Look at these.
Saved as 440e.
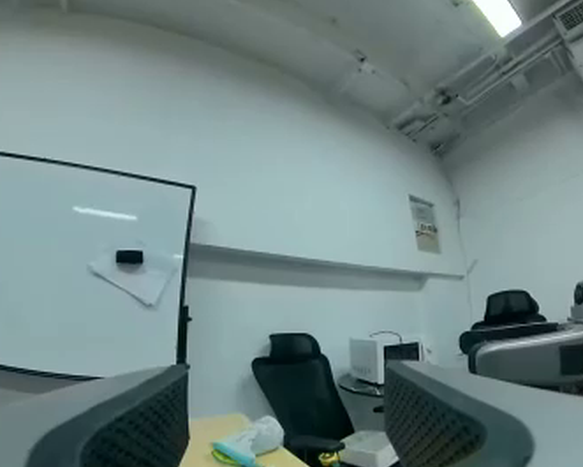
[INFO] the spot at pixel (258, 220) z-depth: 1.52 m
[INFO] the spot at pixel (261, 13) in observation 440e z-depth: 1.53 m
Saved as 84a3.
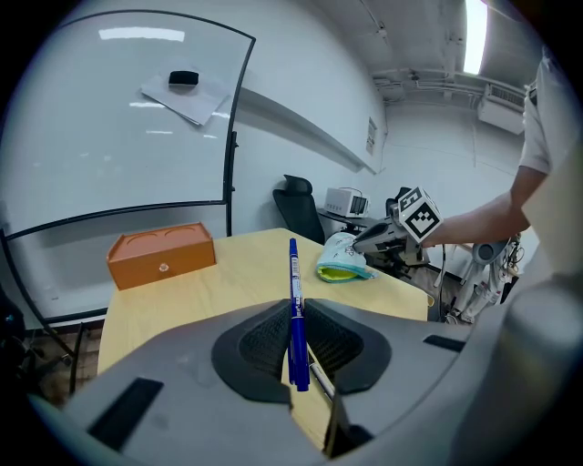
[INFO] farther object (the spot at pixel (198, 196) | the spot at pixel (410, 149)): The spot at pixel (410, 149)
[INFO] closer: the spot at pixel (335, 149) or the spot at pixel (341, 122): The spot at pixel (341, 122)
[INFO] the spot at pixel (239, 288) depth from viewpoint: 0.26 m
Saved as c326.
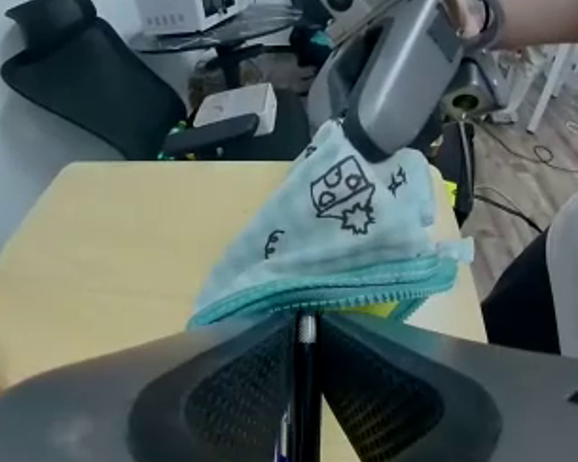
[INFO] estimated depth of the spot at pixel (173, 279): 0.29 m
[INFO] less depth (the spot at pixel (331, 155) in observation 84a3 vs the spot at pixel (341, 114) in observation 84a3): The spot at pixel (341, 114) in observation 84a3
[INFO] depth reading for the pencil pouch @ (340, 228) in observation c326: 0.10 m
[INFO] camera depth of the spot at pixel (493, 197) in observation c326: 1.19 m
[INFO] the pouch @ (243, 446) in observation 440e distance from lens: 0.50 m
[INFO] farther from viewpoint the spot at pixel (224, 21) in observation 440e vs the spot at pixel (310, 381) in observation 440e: The spot at pixel (224, 21) in observation 440e
